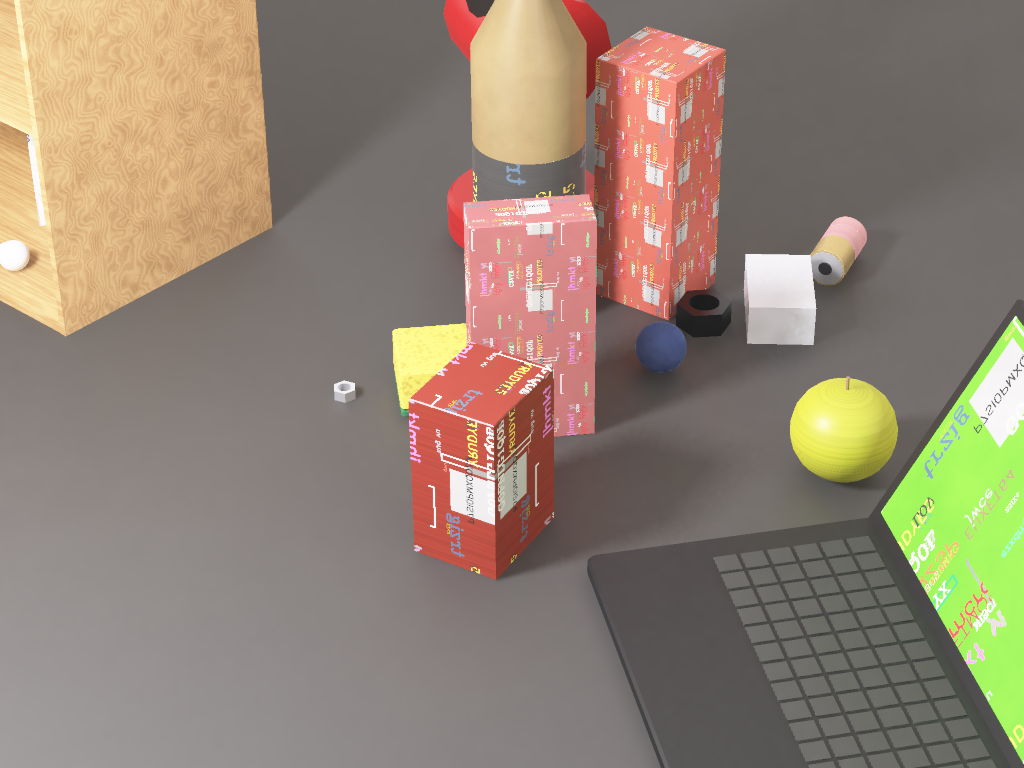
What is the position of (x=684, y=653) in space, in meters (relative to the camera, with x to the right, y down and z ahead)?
(0.112, 0.174, 1.488)

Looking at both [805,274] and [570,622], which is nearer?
[570,622]

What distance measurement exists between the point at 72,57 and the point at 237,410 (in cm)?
29.3

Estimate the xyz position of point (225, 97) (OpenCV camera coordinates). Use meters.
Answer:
(-0.233, -0.233, 1.874)

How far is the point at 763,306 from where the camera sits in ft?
5.90

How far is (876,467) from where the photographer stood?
5.369ft

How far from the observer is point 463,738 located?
4.728 ft

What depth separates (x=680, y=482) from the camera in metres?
1.66

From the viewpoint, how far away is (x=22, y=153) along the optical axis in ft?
6.82

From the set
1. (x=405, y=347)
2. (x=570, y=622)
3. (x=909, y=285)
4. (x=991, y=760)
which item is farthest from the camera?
(x=909, y=285)

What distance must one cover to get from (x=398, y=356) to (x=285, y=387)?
9.9 cm

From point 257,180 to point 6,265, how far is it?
0.720ft

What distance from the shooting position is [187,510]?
1641mm

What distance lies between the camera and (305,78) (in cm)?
221.4

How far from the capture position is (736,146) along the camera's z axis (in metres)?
2.09

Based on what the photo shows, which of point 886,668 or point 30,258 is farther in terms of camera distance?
point 30,258

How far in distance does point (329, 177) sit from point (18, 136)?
0.977 ft
